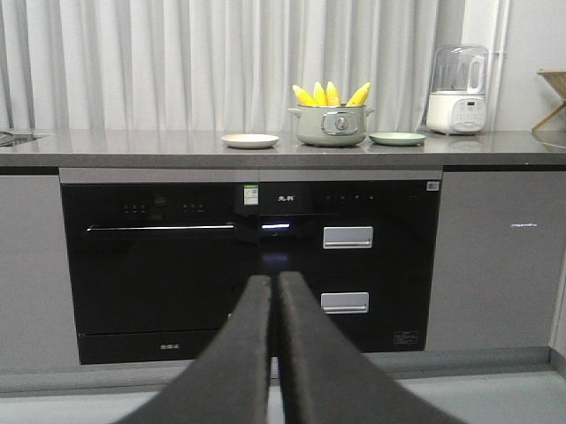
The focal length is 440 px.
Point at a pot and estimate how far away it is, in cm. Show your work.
Position in the image: (323, 125)
Edges: (297, 126), (366, 125)
Span in pixels = √((366 − 297)² + (126 − 125)²) = 69 px
Real span ≈ 22.6 cm
Depth = focal length × real span / span in pixels = 440 × 22.6 / 69 = 144.1 cm
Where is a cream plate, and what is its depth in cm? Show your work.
Position in the image: (234, 140)
Edges: (223, 140), (275, 142)
Span in pixels = √((275 − 223)² + (142 − 140)²) = 52 px
Real span ≈ 16.8 cm
Depth = focal length × real span / span in pixels = 440 × 16.8 / 52 = 142.2 cm
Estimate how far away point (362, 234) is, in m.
1.429
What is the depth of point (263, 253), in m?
1.409
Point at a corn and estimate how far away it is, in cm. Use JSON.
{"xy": [358, 99], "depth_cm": 149.3}
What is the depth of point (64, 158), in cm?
127.1
